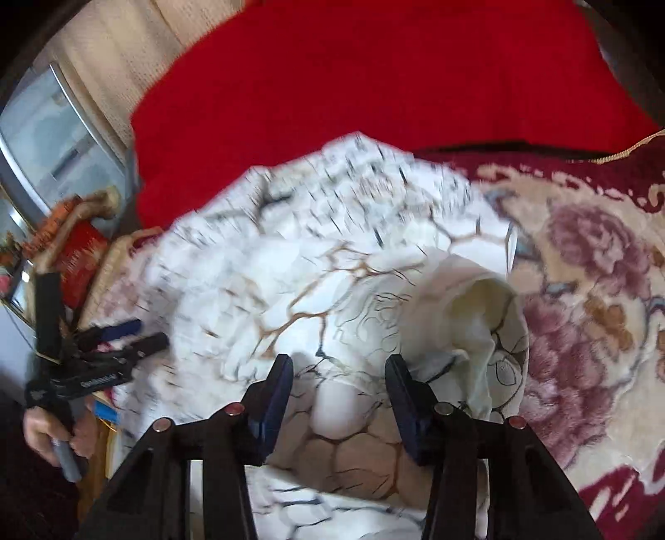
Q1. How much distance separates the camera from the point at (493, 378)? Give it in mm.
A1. 102 mm

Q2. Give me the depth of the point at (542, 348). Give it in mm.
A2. 124 mm

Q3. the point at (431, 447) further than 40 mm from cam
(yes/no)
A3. Yes

